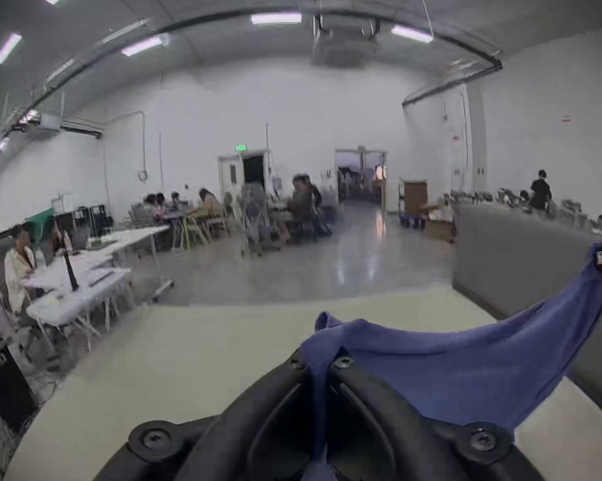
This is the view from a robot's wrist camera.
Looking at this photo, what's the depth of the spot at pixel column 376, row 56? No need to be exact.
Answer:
The spot at pixel column 376, row 56 sits about 535 cm away.
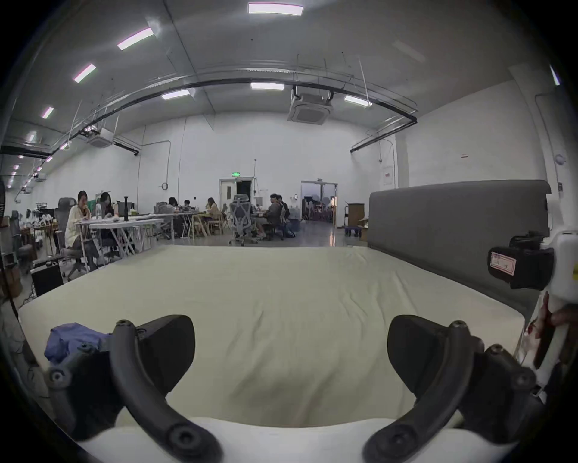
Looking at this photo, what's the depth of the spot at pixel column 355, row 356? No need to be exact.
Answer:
The spot at pixel column 355, row 356 sits about 30 cm away.
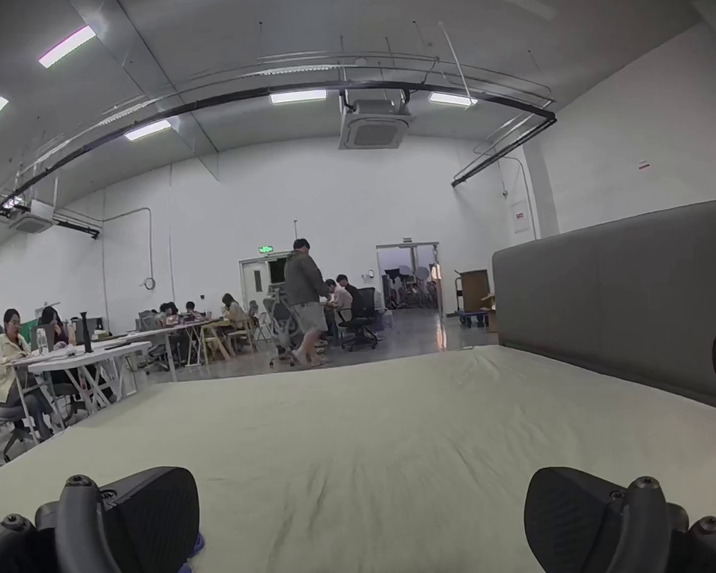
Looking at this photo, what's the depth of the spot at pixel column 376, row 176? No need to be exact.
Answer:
The spot at pixel column 376, row 176 sits about 741 cm away.
